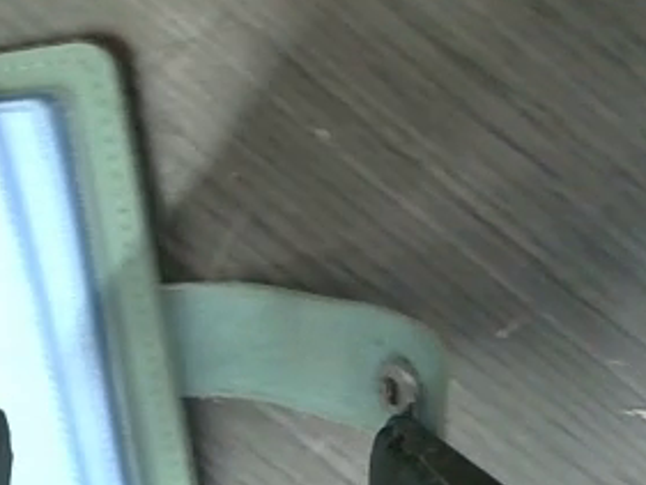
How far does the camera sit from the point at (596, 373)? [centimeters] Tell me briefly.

Seen from the camera, the point at (596, 373) lies at a depth of 16.4 cm.

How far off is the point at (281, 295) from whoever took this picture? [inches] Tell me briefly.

The point at (281, 295) has a depth from the camera of 6.6 in.

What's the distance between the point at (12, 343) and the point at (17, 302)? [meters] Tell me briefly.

Going straight from the point at (12, 343) to the point at (17, 302) covers 0.008 m.

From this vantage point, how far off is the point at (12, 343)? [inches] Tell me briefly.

In camera coordinates, the point at (12, 343) has a depth of 6.7 in.

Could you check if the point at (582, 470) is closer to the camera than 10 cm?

no

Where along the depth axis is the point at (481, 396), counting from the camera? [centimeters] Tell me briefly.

Looking through the camera, the point at (481, 396) is about 16.8 cm away.

